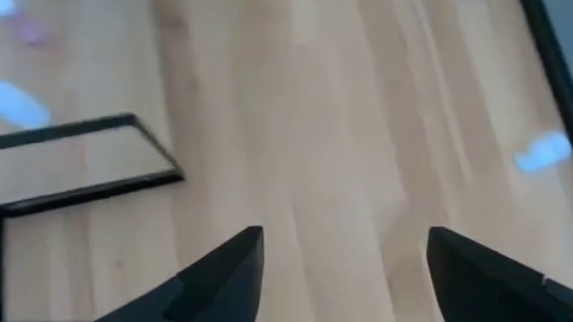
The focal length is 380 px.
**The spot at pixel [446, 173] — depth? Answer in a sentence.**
From the lens, the spot at pixel [446, 173] is about 0.479 m away.

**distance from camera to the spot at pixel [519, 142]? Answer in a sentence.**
The z-distance from the camera to the spot at pixel [519, 142] is 0.493 m.

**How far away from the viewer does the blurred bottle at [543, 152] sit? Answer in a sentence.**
The picture puts the blurred bottle at [543, 152] at a depth of 0.489 m.

